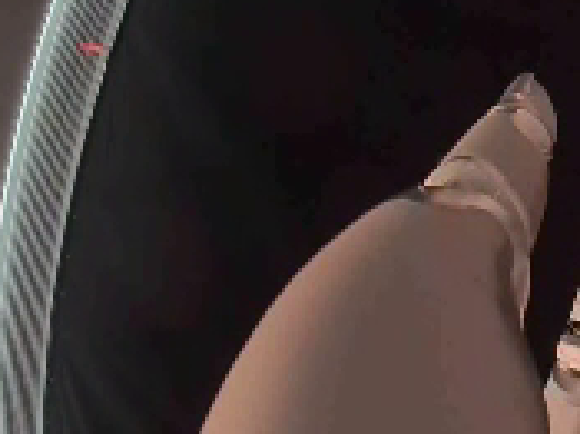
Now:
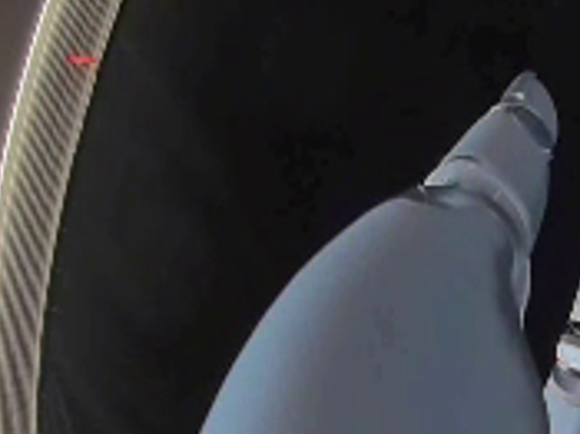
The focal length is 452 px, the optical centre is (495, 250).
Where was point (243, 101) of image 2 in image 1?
[252, 91]
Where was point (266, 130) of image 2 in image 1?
[275, 121]
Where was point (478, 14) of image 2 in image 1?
[487, 9]
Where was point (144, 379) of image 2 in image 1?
[150, 366]
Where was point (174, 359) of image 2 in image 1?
[180, 346]
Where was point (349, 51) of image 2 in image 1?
[358, 43]
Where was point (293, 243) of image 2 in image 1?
[301, 233]
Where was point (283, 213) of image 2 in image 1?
[291, 203]
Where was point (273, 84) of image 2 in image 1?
[282, 75]
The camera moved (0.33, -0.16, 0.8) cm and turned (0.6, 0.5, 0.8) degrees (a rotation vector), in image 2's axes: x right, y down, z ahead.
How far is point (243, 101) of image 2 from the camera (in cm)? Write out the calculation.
Same point in image 1: (252, 91)
Lens distortion: too large to triangulate
Depth by eye ≈ 70.5 cm
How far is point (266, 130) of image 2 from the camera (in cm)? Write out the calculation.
Same point in image 1: (275, 121)
Lens distortion: too large to triangulate
Depth by eye ≈ 68.4 cm
